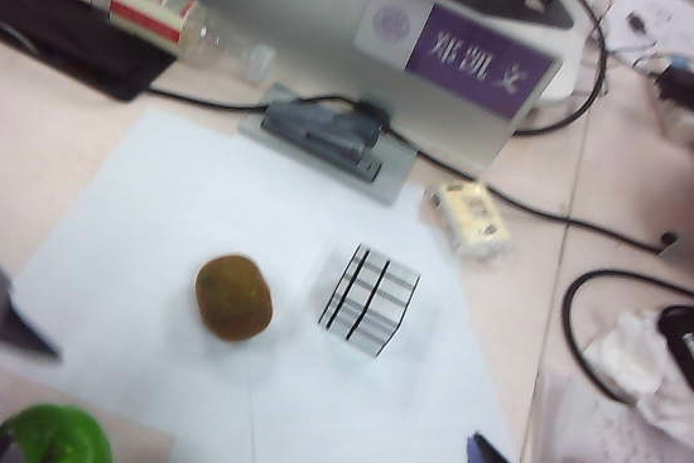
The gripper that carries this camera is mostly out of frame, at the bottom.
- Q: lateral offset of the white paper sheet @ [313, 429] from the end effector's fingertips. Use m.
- 0.016 metres right
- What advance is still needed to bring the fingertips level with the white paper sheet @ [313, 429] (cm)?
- 23.3 centimetres
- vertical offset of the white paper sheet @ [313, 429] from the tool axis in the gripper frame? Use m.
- 0.291 metres down
